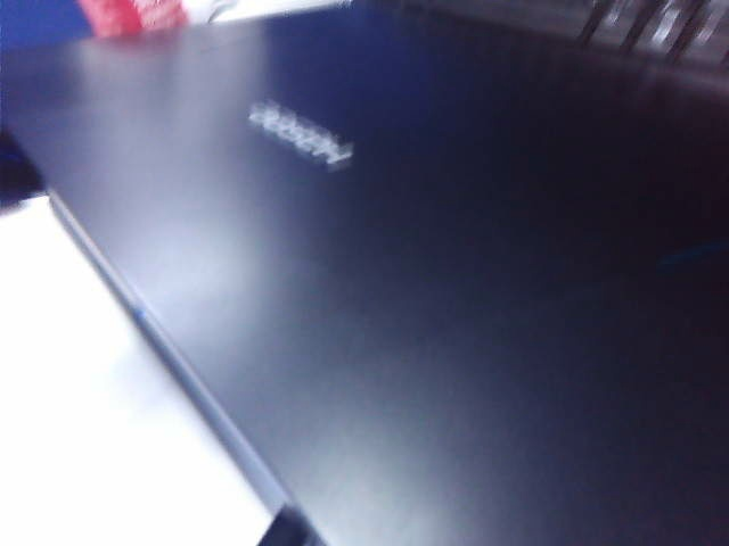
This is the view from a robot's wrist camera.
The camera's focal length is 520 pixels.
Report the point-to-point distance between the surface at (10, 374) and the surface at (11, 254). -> 9.6 centimeters
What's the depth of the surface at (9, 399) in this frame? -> 22.4 centimeters
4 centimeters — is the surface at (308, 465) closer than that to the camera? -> no
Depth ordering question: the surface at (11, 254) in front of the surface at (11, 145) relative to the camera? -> no
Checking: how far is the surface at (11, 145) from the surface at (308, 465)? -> 17.8 centimeters
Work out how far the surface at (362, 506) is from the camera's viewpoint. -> 8.0 centimeters
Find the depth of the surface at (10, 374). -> 23.4 centimeters
